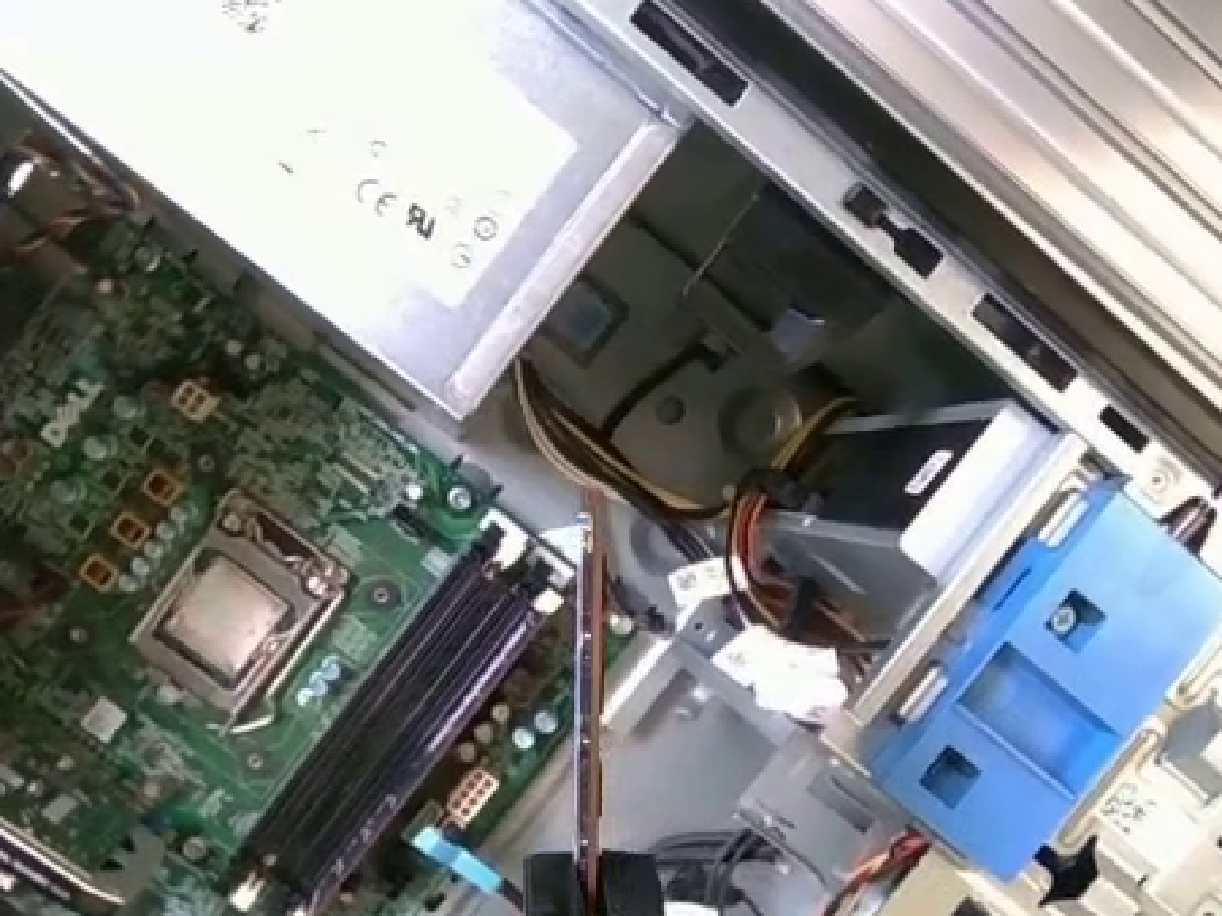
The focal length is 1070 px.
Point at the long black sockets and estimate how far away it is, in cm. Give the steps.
Location: (405, 724)
Endpoints: (279, 881), (526, 562)
Size in pixels = sqrt((526 - 279)^2 + (881 - 562)^2) = 403 px
True size: about 14.3 cm
Depth = focal length * true size / size in pixels = 1070 * 14.3 / 403 = 38.0 cm
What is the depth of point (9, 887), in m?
0.376
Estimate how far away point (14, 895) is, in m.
0.380
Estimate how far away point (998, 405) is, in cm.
23.7
